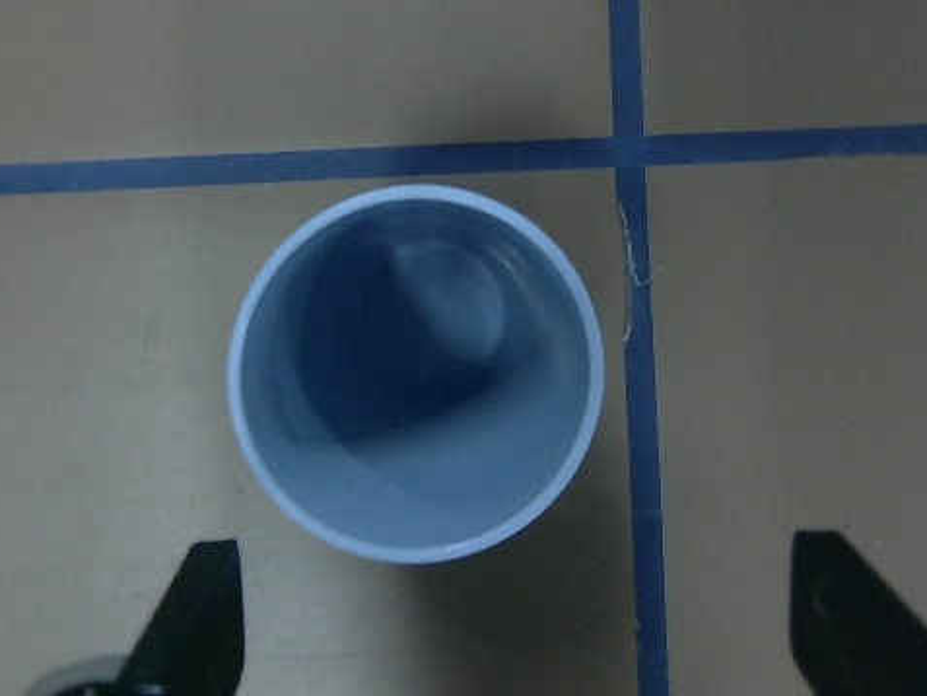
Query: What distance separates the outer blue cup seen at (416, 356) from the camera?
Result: 28.7 centimeters.
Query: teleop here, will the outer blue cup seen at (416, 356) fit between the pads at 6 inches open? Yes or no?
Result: Yes.
